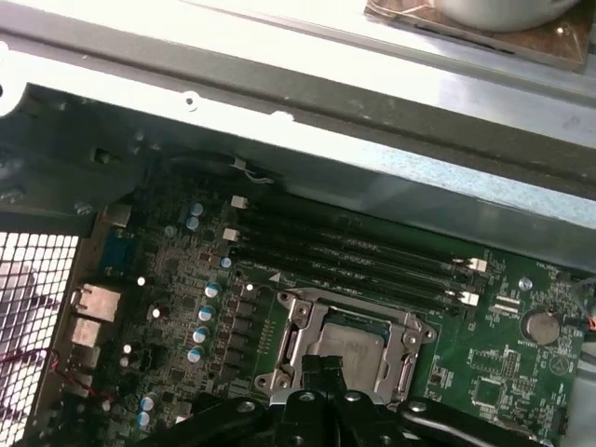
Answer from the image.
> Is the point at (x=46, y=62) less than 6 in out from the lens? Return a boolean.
true
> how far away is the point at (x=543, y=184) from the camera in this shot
3.5 in
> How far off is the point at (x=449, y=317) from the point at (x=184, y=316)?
6.6 in
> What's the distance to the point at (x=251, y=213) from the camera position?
9.2 in
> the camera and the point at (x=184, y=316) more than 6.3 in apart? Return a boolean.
true
